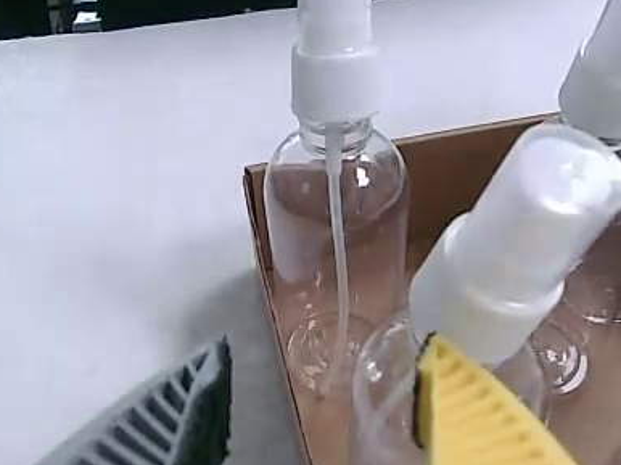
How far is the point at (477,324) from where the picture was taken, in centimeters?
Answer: 13.6 cm.
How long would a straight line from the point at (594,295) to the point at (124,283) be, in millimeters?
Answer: 190 mm.
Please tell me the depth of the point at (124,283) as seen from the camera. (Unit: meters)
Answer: 0.311 m.
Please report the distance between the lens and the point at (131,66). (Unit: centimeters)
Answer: 44.2 cm.
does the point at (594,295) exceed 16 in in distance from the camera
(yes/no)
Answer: No.
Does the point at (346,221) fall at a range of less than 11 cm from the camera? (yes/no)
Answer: No.
